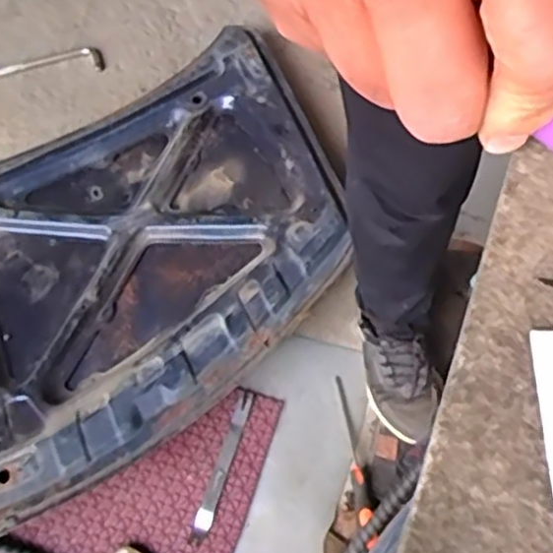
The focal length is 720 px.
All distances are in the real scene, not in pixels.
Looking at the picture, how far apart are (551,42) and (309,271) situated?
102.1cm

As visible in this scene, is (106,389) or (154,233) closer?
(106,389)

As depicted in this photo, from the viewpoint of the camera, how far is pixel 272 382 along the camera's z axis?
1.169 m

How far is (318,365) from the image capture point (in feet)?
3.891

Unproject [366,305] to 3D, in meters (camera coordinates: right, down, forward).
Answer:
(0.135, 0.043, 1.073)

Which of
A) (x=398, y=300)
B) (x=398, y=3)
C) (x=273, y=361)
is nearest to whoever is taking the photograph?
(x=398, y=3)

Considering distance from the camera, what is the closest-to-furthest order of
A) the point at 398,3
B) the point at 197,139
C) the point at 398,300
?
the point at 398,3, the point at 398,300, the point at 197,139

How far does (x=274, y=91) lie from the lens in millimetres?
1393

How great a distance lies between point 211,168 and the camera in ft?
4.488

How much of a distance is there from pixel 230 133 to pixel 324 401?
0.561 metres

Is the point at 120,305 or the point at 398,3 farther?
the point at 120,305

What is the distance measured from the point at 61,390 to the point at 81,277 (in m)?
0.215

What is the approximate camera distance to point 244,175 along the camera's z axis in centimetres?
134.2

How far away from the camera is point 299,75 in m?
1.555

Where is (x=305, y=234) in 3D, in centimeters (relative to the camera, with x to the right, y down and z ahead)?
(4.9, -7.1, 121.1)

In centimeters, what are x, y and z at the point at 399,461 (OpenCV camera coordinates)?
(18.8, 28.3, 109.8)

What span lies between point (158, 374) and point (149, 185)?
15.66 inches

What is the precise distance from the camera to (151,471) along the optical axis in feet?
3.654

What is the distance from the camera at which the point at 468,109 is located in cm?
18.5

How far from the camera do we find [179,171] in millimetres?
1362

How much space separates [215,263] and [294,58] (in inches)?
22.83

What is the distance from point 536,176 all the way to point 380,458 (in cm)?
96.0

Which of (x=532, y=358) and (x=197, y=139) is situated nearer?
(x=532, y=358)
